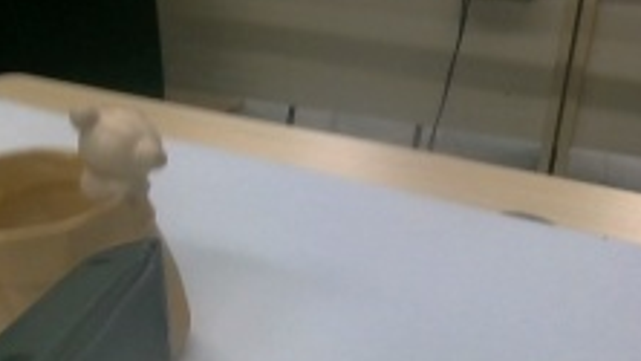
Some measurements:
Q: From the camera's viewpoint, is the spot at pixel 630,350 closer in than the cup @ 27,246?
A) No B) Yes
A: A
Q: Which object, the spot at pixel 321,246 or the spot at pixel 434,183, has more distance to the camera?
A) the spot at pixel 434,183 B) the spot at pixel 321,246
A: A
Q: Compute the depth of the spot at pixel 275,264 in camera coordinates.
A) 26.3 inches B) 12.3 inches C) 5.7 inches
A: B
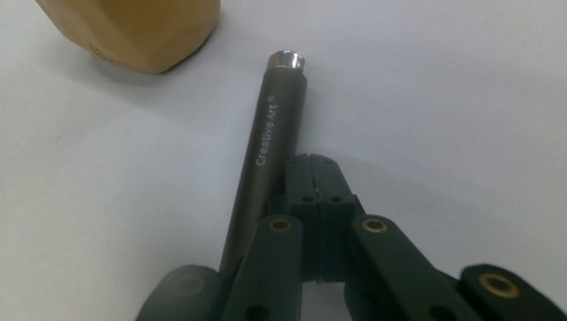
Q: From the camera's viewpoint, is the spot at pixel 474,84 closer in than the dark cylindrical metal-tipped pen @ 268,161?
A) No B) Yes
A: A
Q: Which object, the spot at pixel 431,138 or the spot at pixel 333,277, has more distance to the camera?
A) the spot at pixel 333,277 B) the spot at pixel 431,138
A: B
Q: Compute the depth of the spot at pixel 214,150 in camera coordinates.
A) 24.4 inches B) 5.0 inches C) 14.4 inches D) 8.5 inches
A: B
